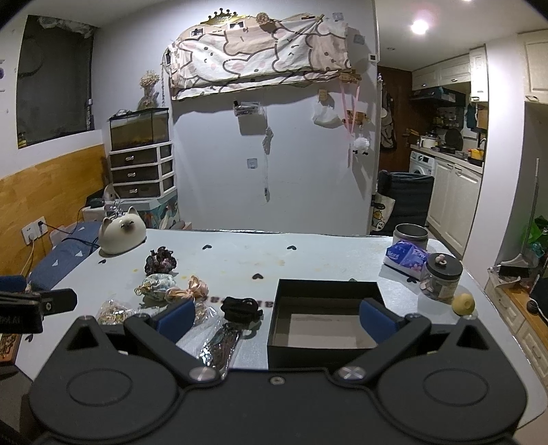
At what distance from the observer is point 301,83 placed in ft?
3.673

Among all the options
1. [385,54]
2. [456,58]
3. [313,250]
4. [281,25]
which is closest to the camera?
[313,250]

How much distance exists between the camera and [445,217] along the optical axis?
2184mm

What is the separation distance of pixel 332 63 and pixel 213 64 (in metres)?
0.608

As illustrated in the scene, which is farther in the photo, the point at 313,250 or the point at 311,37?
the point at 311,37

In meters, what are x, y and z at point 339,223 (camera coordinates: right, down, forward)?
(0.342, -0.085, 1.440)

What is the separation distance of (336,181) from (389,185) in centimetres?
32.9

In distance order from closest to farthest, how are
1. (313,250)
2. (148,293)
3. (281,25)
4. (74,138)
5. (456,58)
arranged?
(148,293) → (313,250) → (281,25) → (74,138) → (456,58)

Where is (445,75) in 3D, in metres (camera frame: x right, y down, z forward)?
(1.740, -1.710, 1.846)

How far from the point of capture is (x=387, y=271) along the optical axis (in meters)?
0.627

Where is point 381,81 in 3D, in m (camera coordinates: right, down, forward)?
(0.545, -0.844, 1.106)

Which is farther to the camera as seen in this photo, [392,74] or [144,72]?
[392,74]

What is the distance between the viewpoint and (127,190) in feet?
3.980

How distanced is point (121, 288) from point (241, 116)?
3.426ft

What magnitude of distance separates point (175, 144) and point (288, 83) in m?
0.723

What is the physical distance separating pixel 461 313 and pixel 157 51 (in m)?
1.785

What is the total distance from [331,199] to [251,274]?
888 millimetres

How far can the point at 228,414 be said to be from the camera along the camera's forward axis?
4.2 cm

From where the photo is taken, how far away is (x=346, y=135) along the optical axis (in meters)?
1.221

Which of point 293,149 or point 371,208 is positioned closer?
point 293,149

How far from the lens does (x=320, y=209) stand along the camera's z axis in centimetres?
141.5

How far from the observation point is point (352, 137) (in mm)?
1215

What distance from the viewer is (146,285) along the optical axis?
19.56 inches
